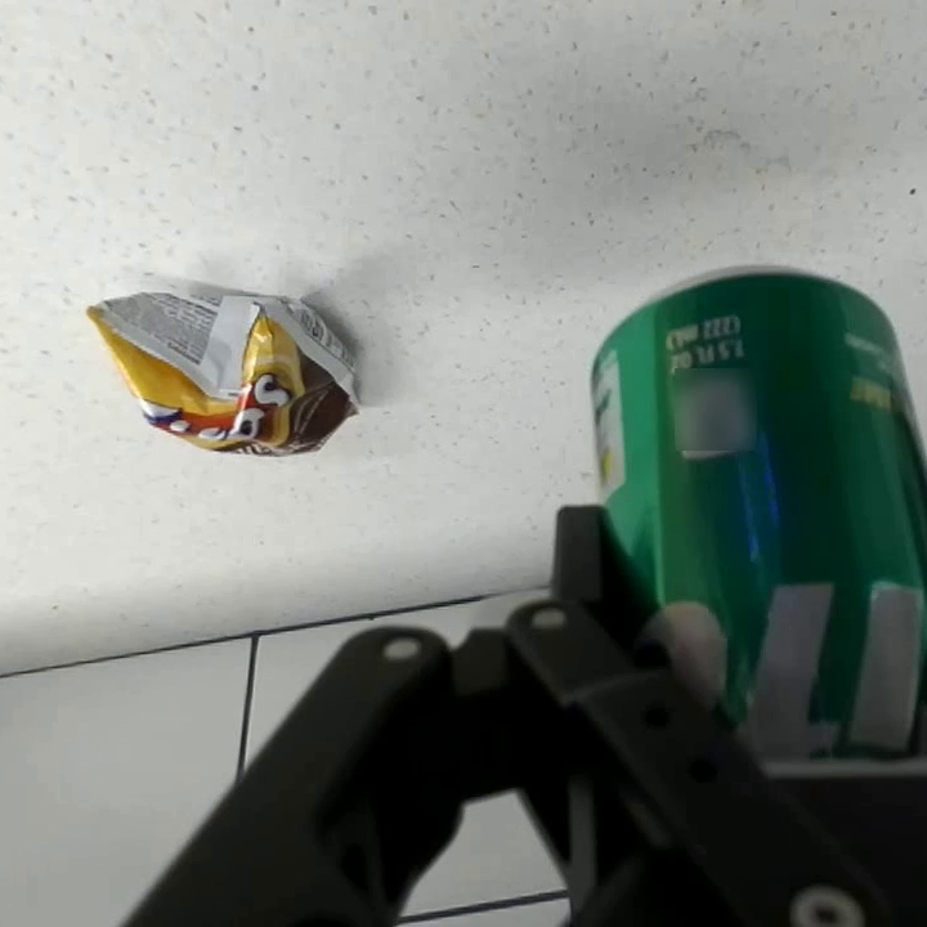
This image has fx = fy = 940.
[request] If you read the photo like a line of Hebrew text, does the crumpled yellow-and-brown foil wrapper come before or after the middle?
[reply] after
[request] To get the crumpled yellow-and-brown foil wrapper out of the picture by the shortest sideways route, do I slide it left or right?
[reply] left
